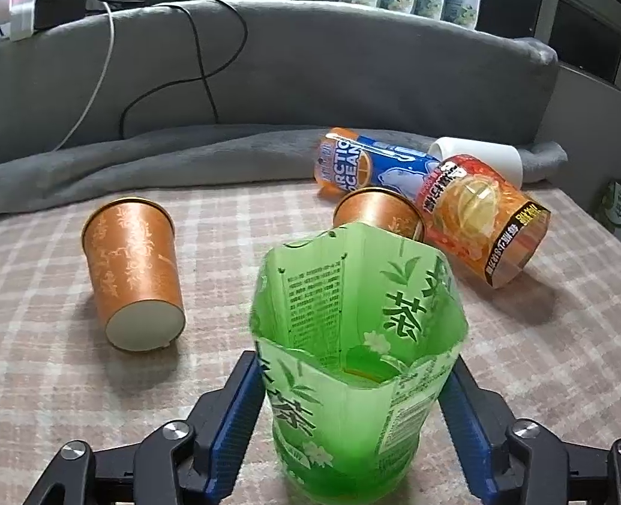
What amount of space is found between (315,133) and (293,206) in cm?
9.6

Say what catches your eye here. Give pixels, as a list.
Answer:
- green cut-bottle cup (353, 381)

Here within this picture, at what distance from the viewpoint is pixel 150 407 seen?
18.4cm

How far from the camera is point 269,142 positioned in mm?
383

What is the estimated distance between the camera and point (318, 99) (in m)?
0.408

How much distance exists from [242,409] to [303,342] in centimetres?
4.0

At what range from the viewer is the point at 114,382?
19.4 cm

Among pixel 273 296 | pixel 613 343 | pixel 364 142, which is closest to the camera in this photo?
pixel 273 296

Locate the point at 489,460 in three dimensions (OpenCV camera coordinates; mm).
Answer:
(38, 46, 65)

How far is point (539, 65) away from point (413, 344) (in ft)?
1.691

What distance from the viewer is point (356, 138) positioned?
0.358m

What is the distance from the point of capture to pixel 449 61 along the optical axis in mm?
401

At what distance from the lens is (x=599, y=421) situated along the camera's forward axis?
0.173 m

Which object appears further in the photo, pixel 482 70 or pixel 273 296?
pixel 482 70

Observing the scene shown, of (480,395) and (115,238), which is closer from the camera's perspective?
(480,395)

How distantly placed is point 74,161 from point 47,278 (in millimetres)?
148

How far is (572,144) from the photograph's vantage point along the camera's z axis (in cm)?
51.7

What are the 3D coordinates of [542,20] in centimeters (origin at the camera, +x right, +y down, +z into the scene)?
(90.2, -96.4, 106.0)
